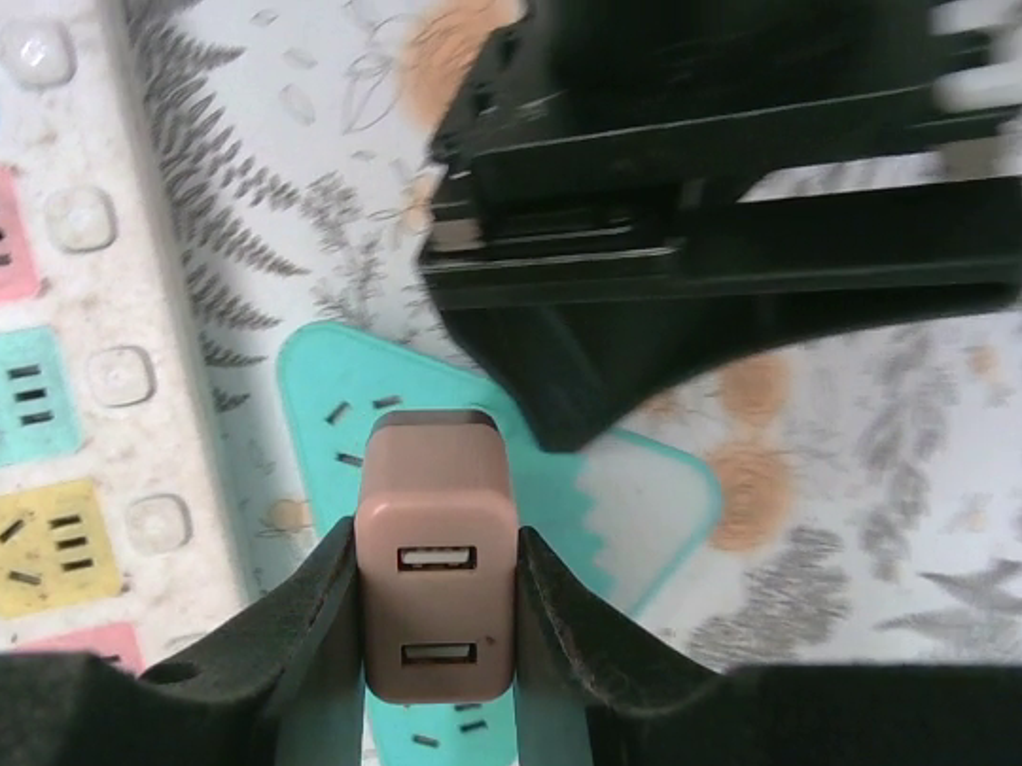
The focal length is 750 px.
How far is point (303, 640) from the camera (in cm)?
8.6
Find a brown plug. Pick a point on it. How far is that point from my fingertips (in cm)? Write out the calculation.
Where the fingertips would meet: at (443, 539), depth ~ 14.9 cm
Brown plug: at (434, 589), depth ~ 12.0 cm
Ahead = object depth - fingertip depth = 12.0 - 14.9 = -2.9 cm
Right of the fingertips ~ -0.1 cm
Down from the fingertips ~ 0.4 cm
Total distance = sqrt(ahead**2 + right**2 + down**2) = sqrt((-2.9)**2 + (-0.1)**2 + 0.4**2) = 2.9 cm
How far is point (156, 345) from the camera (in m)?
0.202
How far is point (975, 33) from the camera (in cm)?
10.1
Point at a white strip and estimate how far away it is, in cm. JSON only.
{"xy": [14, 333], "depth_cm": 19.5}
